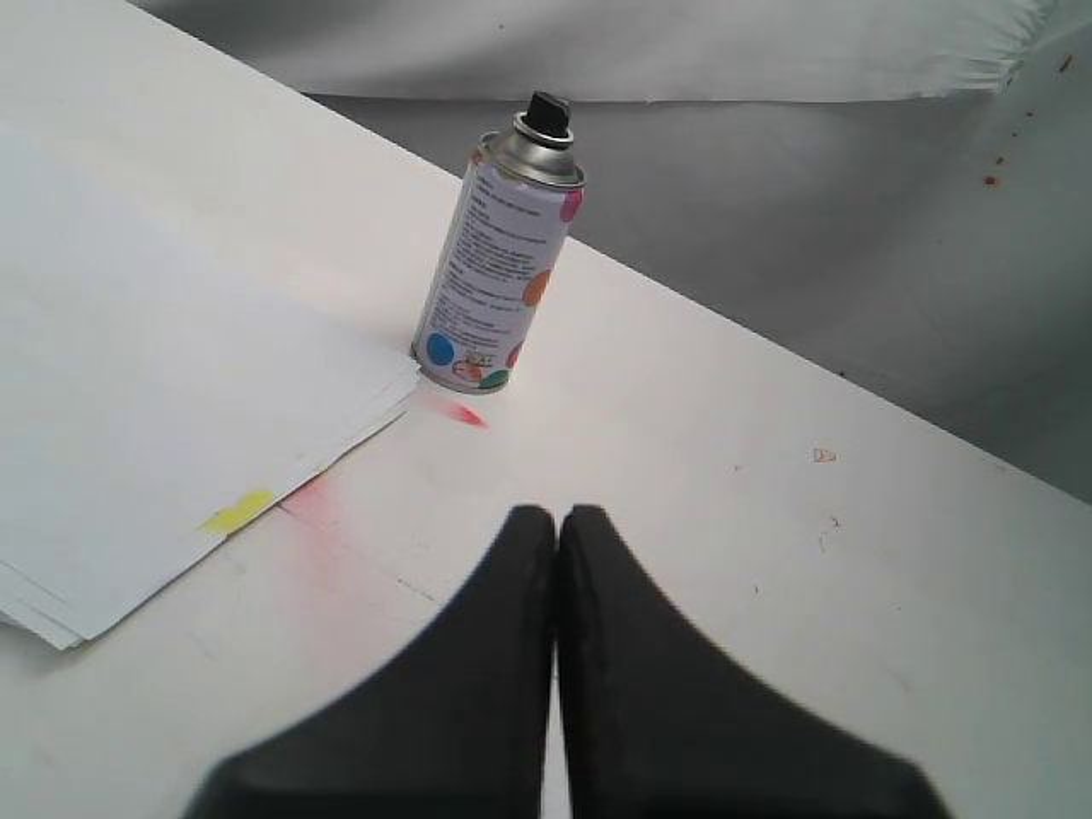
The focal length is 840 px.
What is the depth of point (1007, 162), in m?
0.853
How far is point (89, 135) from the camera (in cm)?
57.1
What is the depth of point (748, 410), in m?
0.573
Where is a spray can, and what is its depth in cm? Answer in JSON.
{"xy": [521, 197], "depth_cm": 33.4}
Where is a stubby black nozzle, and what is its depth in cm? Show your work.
Pixel: (548, 111)
Edges: (527, 106), (566, 123)
Size in pixels = sqrt((566 - 527)^2 + (123 - 106)^2) = 43 px
True size ≈ 1.7 cm
Distance = focal length * true size / size in pixels = 840 * 1.7 / 43 = 33.2 cm
